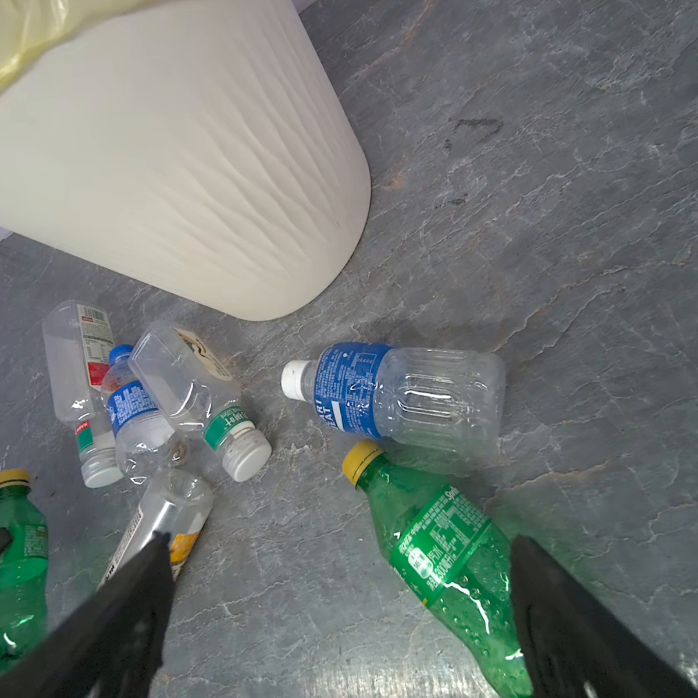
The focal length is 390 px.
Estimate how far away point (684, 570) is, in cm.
21.4
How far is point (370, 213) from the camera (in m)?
0.373
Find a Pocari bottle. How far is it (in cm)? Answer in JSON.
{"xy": [413, 396], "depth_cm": 24.4}
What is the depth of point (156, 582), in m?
0.087
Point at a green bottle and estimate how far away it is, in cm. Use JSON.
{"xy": [444, 546], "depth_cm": 21.7}
